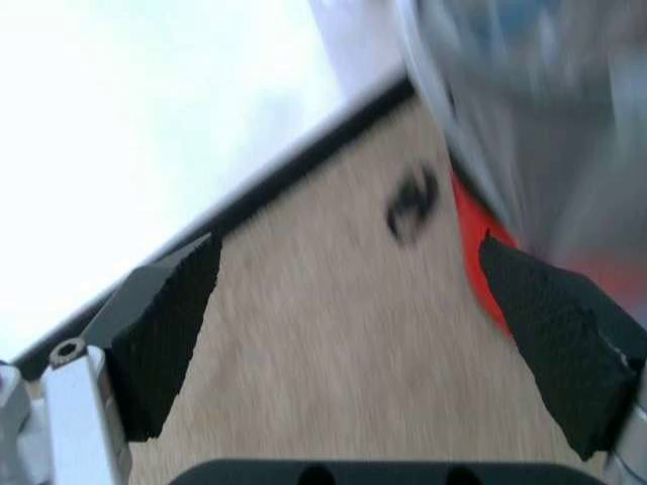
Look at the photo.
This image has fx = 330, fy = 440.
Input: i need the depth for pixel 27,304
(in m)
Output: 0.476 m
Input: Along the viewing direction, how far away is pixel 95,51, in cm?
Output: 34.8 cm
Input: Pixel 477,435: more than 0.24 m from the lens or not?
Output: yes
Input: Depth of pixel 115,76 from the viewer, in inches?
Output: 14.4 in
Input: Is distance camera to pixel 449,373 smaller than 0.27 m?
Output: no
